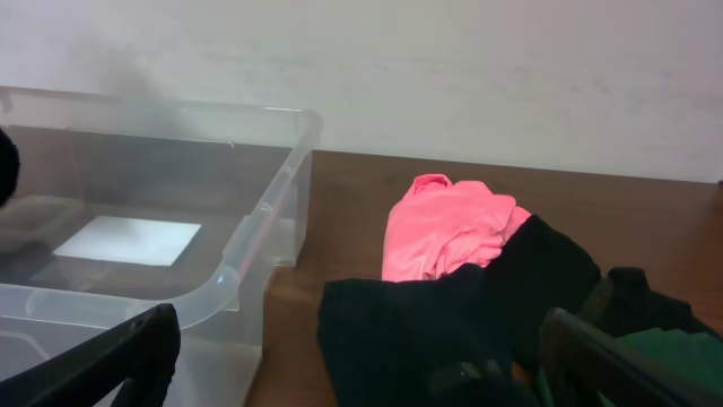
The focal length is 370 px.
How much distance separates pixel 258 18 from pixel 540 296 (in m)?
0.521

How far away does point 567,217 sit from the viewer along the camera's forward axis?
476 mm

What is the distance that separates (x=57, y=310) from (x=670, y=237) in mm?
587

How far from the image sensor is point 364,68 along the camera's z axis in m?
0.564

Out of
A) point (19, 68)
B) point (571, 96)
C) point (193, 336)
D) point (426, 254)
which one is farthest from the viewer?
point (19, 68)

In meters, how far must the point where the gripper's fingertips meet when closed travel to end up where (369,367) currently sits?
0.162

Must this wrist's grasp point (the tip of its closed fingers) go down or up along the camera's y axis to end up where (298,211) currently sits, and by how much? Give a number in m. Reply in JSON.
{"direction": "up", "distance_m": 0.025}

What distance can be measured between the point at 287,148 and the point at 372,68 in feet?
0.826

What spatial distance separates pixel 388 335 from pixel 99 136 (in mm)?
372

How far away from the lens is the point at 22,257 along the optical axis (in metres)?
0.348

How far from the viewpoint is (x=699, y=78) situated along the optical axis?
529mm

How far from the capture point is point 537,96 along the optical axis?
56.1 cm

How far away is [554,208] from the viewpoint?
492 millimetres

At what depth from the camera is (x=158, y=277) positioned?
1.098 feet

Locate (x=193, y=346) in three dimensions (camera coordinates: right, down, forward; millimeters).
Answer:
(-75, 66, 165)

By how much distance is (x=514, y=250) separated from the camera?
1.041ft

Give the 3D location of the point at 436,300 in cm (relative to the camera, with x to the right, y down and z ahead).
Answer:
(5.9, 7.3, 27.4)

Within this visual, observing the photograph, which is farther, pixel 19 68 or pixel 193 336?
pixel 19 68

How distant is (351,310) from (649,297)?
232mm

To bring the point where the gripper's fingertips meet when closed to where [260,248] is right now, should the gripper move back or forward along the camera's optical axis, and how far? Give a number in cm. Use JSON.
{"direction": "forward", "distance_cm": 9.0}

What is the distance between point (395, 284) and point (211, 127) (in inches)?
9.71

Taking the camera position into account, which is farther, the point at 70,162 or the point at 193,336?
the point at 70,162

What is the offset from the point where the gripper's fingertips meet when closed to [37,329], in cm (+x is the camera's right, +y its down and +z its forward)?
(-13.5, 1.9, 5.8)

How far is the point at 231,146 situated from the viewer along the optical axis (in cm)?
38.6

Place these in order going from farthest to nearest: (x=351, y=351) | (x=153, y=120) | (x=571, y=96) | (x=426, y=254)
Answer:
(x=571, y=96) > (x=153, y=120) > (x=426, y=254) > (x=351, y=351)

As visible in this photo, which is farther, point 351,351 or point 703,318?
point 703,318

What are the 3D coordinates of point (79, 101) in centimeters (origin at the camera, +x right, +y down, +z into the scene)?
(-29.3, -10.6, 38.2)
